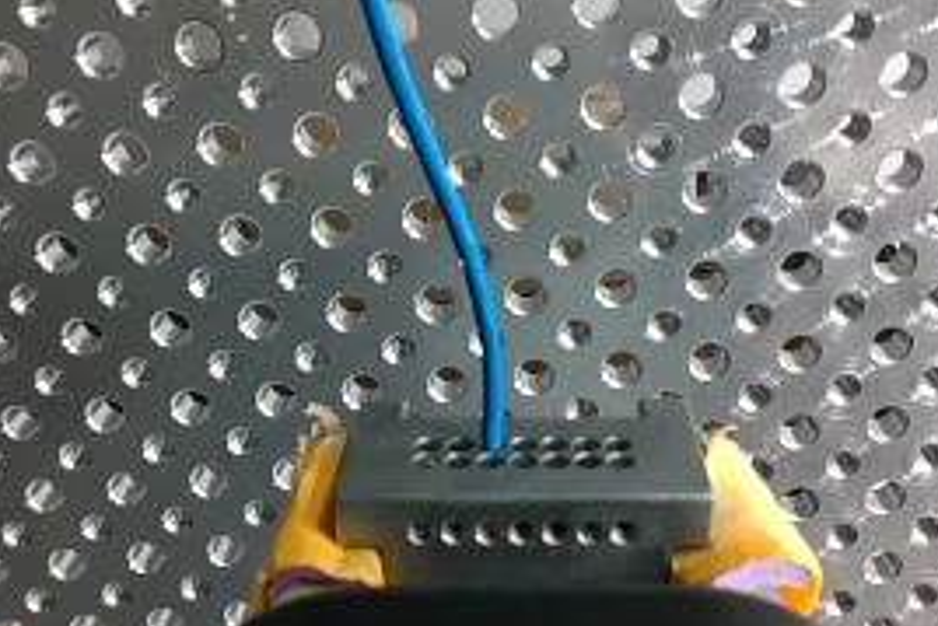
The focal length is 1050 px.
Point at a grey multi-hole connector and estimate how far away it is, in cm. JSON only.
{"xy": [568, 508], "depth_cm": 11.9}
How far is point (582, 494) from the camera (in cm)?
12.0
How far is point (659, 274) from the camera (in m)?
0.232
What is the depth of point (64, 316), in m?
0.237
